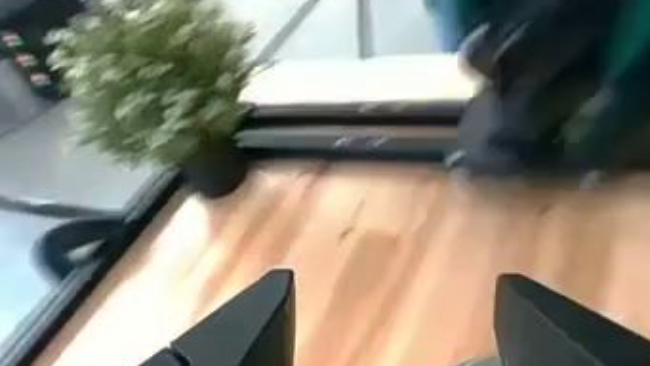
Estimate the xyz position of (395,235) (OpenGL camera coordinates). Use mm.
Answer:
(60, -44, -519)

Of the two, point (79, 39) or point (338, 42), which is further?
point (338, 42)

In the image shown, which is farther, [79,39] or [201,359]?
[79,39]

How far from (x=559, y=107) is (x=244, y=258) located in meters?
0.30

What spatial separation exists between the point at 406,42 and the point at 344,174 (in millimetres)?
2128

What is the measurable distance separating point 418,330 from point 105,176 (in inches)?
93.98

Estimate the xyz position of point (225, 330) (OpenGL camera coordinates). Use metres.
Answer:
(-0.013, -0.020, -0.081)

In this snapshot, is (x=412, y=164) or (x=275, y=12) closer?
(x=412, y=164)

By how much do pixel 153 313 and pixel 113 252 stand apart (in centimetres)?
10.2

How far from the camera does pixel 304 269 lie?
52.2 centimetres

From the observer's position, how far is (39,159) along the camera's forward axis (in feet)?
9.59

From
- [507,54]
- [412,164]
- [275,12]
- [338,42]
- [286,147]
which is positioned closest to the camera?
[507,54]

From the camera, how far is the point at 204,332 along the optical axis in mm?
81

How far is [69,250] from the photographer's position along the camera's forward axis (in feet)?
2.03

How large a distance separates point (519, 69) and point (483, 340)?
0.647ft

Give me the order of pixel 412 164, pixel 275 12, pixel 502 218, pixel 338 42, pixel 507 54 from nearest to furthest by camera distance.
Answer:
pixel 507 54 → pixel 502 218 → pixel 412 164 → pixel 338 42 → pixel 275 12

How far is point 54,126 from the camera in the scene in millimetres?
3151

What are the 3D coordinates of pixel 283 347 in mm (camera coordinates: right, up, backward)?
(-6, -24, -91)

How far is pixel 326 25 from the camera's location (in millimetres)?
3020

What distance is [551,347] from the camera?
82mm

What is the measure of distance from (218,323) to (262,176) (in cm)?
57.1

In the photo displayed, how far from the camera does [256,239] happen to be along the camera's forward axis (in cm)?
57.5

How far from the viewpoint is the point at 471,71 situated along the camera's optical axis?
0.49 m
